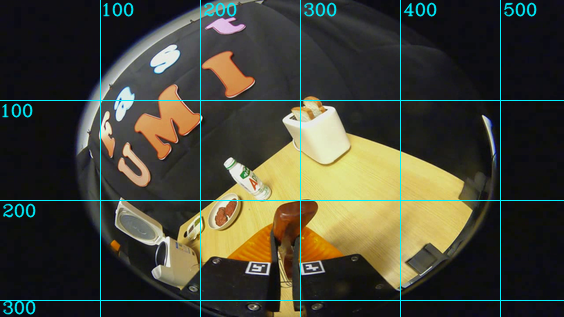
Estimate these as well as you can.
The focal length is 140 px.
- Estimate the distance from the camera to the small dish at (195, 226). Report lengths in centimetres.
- Approximately 58.0 centimeters
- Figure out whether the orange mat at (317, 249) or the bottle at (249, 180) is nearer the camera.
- The orange mat
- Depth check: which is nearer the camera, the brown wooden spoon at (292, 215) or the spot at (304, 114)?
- The brown wooden spoon at (292, 215)
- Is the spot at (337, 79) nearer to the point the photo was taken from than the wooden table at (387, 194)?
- No
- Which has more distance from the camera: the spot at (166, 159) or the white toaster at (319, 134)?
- The spot at (166, 159)
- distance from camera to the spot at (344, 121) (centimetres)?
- Approximately 77.7 centimeters
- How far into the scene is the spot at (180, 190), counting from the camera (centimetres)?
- Approximately 70.9 centimeters
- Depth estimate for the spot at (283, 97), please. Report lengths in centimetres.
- Approximately 65.5 centimeters
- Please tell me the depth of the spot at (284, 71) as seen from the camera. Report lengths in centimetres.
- Approximately 58.7 centimeters
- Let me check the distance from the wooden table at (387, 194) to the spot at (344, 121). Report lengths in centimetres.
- Approximately 66.9 centimeters
